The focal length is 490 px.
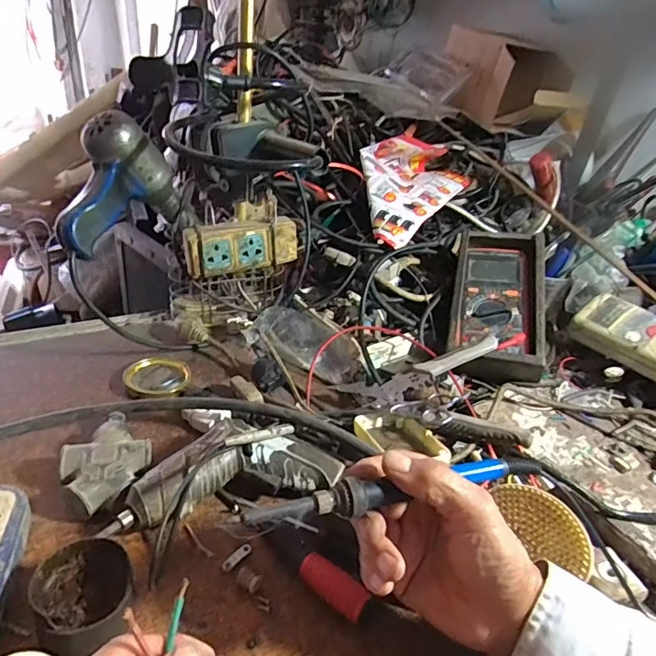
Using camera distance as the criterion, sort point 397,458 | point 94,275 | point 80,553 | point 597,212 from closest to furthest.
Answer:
point 397,458, point 80,553, point 597,212, point 94,275

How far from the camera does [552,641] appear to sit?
27.0cm

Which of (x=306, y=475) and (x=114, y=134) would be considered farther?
(x=114, y=134)

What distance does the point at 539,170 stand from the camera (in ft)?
2.672

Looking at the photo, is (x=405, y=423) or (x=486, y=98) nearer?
(x=405, y=423)

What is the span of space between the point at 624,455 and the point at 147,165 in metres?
0.565

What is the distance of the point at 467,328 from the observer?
595mm

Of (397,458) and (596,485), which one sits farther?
(596,485)

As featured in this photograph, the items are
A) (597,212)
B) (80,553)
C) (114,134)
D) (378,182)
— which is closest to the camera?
(80,553)

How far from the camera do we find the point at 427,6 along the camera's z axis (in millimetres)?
1229

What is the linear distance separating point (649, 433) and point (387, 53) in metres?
1.281

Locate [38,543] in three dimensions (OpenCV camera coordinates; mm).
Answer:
(-213, 158, 359)

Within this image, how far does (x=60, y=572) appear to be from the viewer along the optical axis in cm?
31.8

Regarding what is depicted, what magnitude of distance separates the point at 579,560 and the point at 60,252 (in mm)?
1791

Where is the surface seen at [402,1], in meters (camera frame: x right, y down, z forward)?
(0.193, -0.846, 1.266)

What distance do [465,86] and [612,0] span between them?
278 millimetres

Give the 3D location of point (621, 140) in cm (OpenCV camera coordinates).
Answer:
(56.9, -36.3, 94.6)

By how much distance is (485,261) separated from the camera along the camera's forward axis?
0.659 m

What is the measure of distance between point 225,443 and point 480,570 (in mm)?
209

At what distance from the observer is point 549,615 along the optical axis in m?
0.276

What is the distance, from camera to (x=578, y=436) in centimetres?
51.4

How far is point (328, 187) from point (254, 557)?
583 mm

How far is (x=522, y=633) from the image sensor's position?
27.8 centimetres
